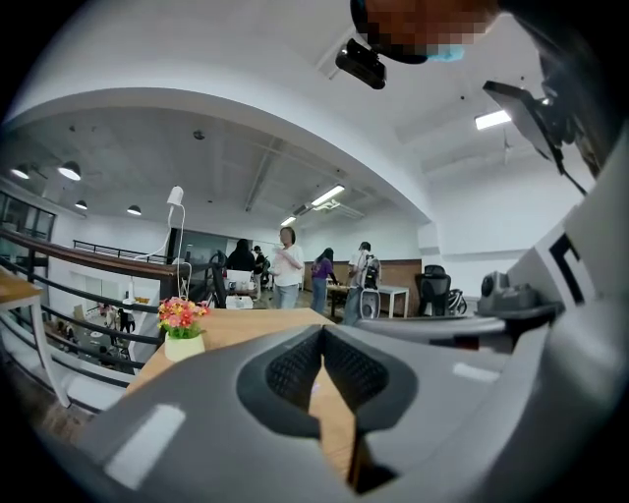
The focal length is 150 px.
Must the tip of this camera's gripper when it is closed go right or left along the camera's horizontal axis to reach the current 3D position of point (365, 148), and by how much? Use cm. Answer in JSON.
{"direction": "right", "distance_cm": 53.9}

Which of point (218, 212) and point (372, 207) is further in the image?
point (218, 212)

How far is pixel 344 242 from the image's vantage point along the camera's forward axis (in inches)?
190.05

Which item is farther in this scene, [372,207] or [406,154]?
[372,207]

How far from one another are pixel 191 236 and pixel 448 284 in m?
7.02

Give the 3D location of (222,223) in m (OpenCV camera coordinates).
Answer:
(-3.482, -1.049, 4.909)

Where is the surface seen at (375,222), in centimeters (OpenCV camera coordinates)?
(167.3, -83.1, 399.8)

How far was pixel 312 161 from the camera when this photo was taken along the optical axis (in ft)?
9.66

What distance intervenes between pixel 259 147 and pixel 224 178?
1.80 m

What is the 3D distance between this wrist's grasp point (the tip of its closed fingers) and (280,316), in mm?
888

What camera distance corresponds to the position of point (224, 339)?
0.49 meters

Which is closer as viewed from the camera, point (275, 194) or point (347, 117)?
point (347, 117)

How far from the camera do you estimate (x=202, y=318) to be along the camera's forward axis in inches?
24.88

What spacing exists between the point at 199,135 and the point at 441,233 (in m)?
4.65

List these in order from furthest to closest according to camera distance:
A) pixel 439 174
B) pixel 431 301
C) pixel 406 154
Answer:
pixel 439 174 > pixel 406 154 > pixel 431 301

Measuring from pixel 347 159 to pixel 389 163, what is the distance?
0.84 meters

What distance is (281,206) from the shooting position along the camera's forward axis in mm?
5419

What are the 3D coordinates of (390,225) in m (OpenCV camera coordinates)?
(1.937, -0.692, 3.631)

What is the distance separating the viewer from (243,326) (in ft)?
2.14

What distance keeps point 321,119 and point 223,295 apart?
73.70 inches

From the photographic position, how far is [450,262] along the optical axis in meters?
2.41

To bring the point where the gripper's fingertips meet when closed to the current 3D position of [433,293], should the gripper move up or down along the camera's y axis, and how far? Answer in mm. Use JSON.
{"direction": "down", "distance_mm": 466}

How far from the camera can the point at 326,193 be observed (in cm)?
333.6

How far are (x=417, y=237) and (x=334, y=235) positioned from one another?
9.051ft

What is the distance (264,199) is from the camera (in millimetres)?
4920

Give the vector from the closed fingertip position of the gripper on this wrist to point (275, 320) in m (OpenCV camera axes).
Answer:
(-0.250, 0.355, 0.703)

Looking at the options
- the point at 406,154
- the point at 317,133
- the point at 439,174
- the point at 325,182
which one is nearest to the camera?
the point at 317,133
